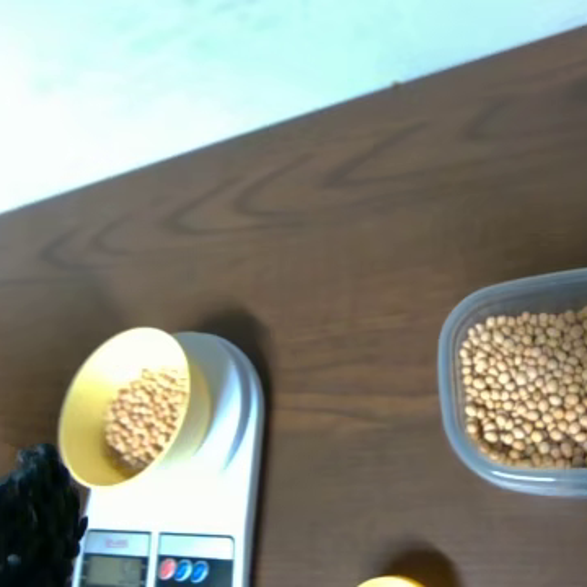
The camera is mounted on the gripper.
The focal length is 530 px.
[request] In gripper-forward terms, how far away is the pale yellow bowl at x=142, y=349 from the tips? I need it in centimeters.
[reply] 28.7 centimetres
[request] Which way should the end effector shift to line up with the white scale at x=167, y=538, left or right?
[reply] left
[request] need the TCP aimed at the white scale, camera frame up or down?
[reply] down
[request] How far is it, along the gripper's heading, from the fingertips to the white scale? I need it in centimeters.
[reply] 20.5 centimetres
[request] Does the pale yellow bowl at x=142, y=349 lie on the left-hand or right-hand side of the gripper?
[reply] left
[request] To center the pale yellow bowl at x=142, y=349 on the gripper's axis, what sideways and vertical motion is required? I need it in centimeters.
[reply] left 13.9 centimetres / down 14.4 centimetres
